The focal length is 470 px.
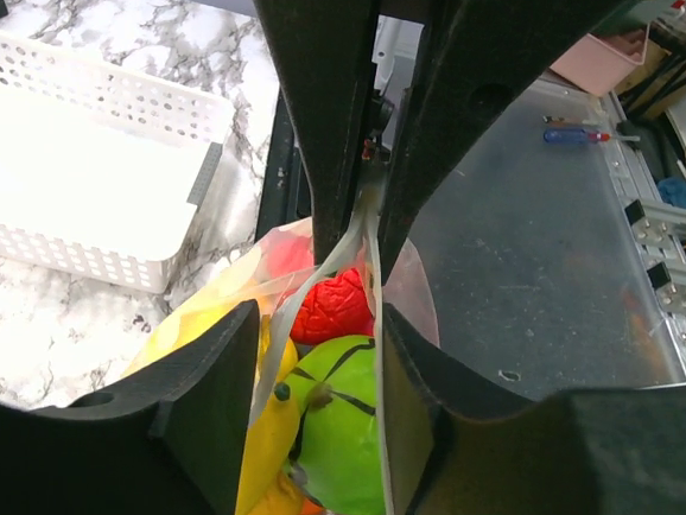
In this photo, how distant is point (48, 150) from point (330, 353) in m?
0.450

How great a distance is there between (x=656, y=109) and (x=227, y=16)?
2603 millimetres

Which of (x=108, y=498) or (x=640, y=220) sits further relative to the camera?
(x=640, y=220)

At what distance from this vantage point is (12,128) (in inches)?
19.38

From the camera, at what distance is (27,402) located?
37.0 cm

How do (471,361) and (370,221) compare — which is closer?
(370,221)

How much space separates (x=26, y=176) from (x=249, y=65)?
1.070 ft

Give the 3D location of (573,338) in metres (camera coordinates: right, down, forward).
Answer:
(0.277, 0.097, 0.558)

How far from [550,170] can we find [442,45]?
713mm

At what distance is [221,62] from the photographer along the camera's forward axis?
639 mm

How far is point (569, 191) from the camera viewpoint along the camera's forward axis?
70.0 centimetres

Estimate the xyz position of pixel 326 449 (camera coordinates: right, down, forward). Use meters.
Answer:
(-0.007, 0.078, 0.189)

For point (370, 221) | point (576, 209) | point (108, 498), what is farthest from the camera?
point (576, 209)

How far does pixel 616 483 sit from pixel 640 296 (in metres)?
0.711

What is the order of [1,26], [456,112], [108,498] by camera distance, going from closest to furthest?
[108,498]
[456,112]
[1,26]

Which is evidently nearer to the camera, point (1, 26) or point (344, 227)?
point (344, 227)

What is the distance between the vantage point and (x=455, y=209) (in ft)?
2.016

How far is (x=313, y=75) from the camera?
0.275ft

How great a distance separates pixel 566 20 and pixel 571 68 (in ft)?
2.997

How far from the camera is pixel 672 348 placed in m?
0.596

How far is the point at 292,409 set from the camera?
0.180 meters

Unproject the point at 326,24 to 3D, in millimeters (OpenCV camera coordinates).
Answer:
(-3, -37, 72)

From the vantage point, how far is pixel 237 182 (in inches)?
21.37
